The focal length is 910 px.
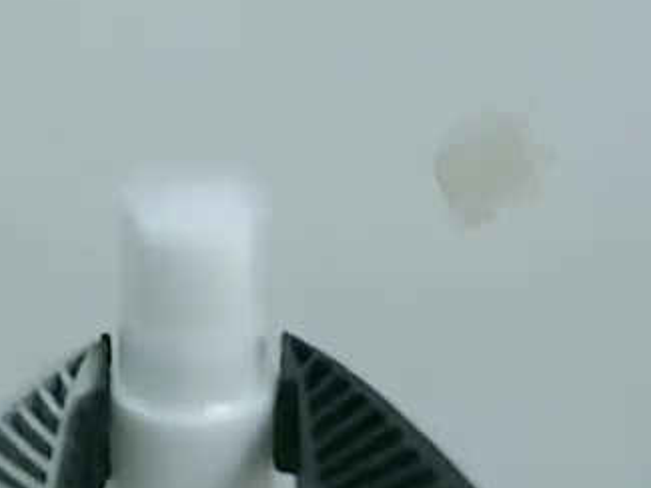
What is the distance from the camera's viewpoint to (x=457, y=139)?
54.2 cm

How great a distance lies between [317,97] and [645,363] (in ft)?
0.895

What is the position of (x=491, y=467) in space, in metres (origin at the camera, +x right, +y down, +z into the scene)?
(0.108, 0.147, 0.617)

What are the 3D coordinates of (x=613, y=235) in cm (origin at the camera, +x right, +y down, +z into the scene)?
(17.3, -0.6, 57.4)

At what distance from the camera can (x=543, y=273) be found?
577 millimetres

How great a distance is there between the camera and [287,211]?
0.542m

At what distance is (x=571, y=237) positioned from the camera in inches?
22.51

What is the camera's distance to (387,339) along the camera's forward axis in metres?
0.579

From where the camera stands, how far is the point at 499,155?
0.549m

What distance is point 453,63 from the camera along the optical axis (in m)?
0.526

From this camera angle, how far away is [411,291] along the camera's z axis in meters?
0.571

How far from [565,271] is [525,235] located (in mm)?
35

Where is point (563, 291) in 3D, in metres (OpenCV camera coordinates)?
(0.146, 0.029, 0.583)

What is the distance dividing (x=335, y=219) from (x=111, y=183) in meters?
0.135

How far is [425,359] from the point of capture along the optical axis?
58.6 centimetres

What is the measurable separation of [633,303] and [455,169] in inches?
5.70
